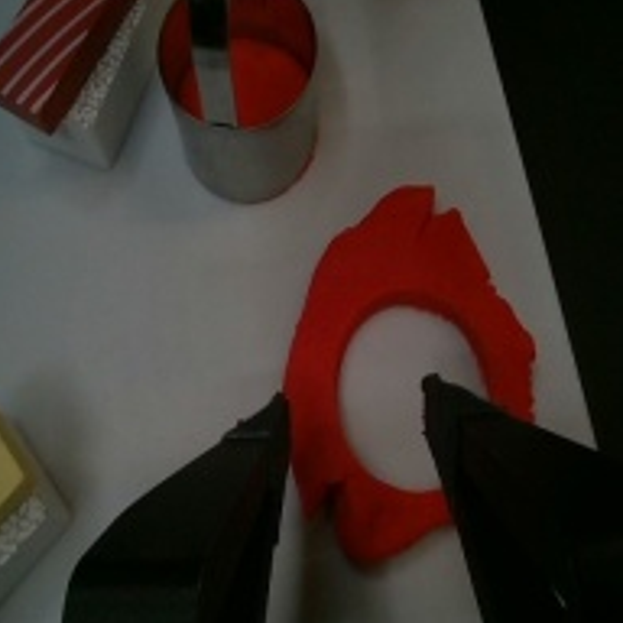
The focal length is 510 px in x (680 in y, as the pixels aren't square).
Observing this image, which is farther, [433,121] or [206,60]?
[433,121]

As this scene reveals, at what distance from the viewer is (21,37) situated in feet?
0.615

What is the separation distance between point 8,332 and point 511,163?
20.2 centimetres

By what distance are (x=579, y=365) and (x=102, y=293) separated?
0.182m

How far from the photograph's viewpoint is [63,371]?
0.614ft

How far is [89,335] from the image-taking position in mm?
191

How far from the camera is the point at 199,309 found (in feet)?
0.635

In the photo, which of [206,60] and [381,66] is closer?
[206,60]

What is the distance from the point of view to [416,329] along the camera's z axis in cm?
19.0

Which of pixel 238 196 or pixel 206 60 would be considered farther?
pixel 238 196

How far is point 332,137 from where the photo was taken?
0.701 feet

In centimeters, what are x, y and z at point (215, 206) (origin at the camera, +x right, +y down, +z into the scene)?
(-3.8, -3.1, 20.5)

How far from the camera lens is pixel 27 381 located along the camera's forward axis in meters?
0.186

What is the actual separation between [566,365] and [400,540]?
8.3 centimetres

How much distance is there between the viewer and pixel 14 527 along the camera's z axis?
0.150 m

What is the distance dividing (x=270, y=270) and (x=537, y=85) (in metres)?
0.135

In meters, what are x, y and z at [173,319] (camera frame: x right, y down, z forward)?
(-0.051, 0.002, 0.192)
